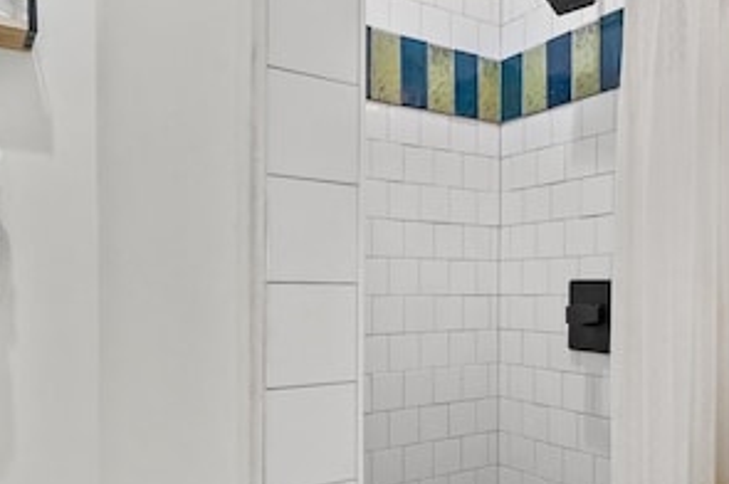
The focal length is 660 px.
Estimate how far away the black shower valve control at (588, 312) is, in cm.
197.1
